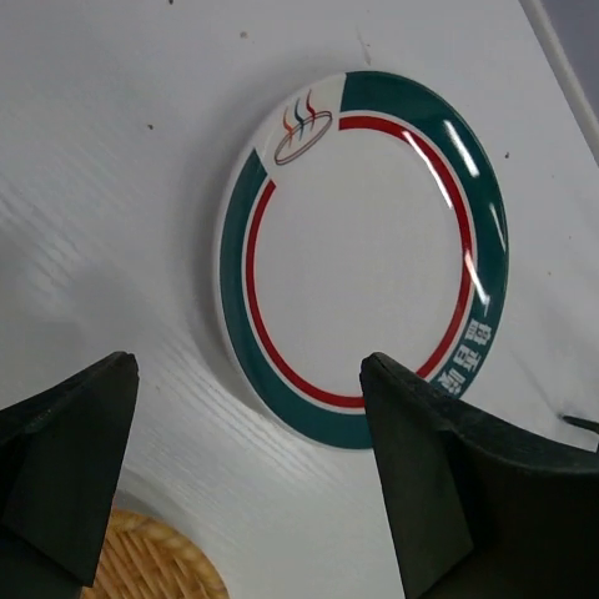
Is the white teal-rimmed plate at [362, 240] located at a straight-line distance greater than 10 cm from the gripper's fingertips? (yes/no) yes
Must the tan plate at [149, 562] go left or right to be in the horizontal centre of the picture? right
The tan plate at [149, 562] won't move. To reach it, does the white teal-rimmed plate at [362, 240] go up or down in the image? down
